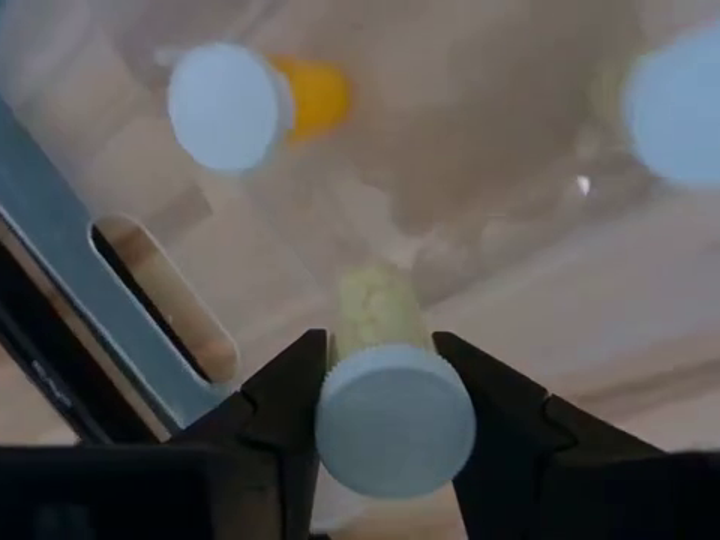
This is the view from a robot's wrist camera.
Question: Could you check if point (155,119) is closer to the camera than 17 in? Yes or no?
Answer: Yes

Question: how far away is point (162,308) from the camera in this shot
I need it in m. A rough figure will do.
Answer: About 0.21 m

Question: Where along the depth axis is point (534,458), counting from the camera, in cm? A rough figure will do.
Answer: About 6 cm

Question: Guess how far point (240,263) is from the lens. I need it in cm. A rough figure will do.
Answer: About 19 cm

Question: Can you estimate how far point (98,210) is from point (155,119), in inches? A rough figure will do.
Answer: About 2 in

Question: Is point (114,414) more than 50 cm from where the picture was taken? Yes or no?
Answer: No

